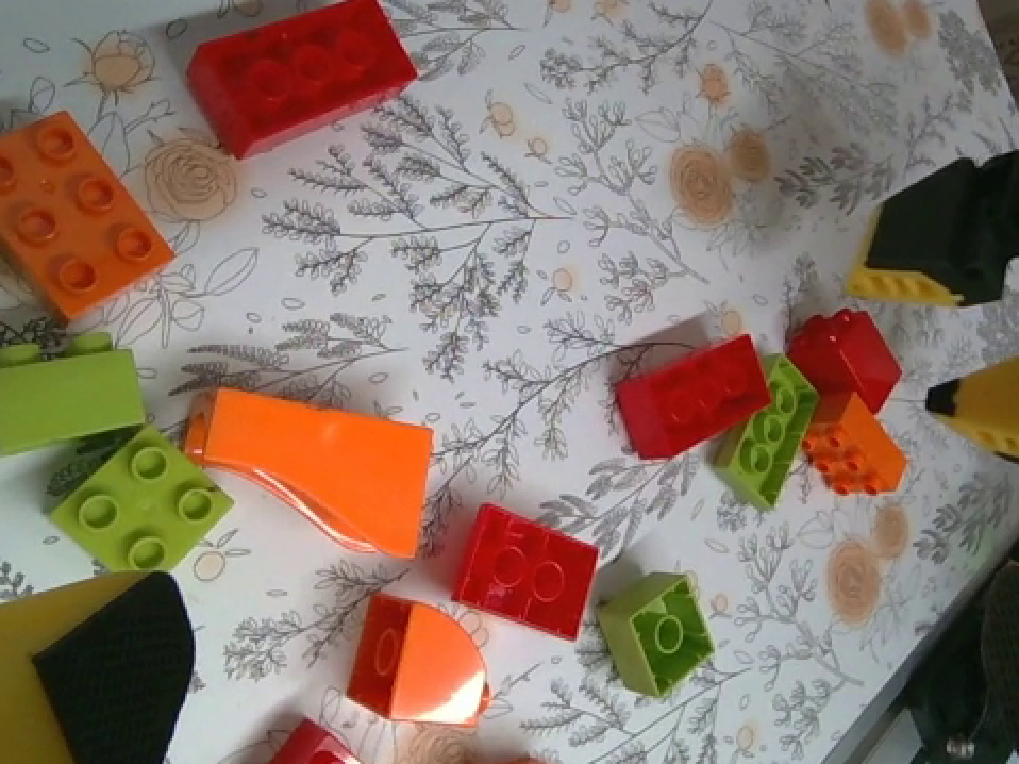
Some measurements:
Which way, right or left, should the robot turn its wrist to bring the orange wedge to the middle of the picture?
Answer:
left
Suppose the picture is drawn on a screen starting at its bottom row. Which shows up first, the orange wedge or the red brick at <298, 71>?
Answer:
the orange wedge
Which half of the frame is the worse place to drop a tool that must not touch the orange wedge, right or left?
Answer:
left
To centre the red brick at <298, 71> in the photo, should the red brick at <298, 71> be slid right or left, as seen from the camera?
Answer:
right
